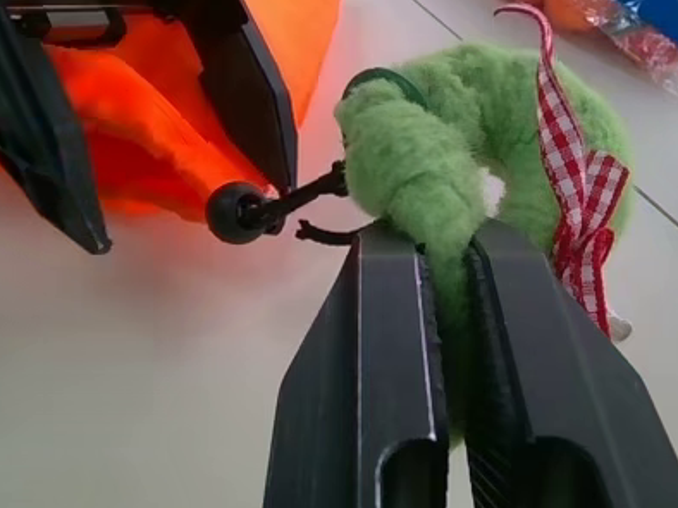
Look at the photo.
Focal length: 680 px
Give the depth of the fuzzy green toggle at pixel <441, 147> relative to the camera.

9.5 cm

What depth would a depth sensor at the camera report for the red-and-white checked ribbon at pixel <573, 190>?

10.5 cm

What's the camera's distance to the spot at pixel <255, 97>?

20.7 cm

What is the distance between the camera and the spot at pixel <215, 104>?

21.8 cm

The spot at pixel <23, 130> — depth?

15.4 cm

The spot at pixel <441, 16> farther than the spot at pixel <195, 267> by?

15.9 cm

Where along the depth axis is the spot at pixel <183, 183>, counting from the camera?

19.8 cm

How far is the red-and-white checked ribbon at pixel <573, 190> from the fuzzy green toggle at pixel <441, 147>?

2.5 cm

